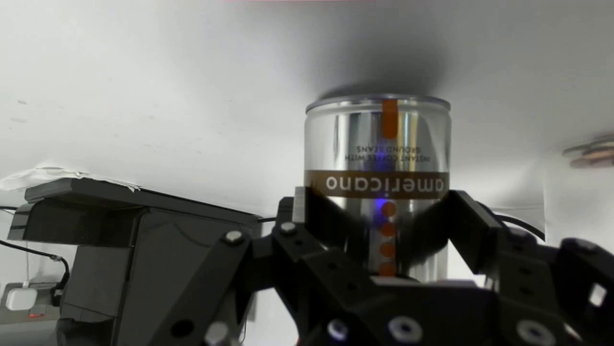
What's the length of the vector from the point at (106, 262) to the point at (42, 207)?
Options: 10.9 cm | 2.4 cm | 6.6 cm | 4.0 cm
10.9 cm
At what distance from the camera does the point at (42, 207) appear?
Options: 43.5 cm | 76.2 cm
43.5 cm
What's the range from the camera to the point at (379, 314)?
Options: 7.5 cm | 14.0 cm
7.5 cm
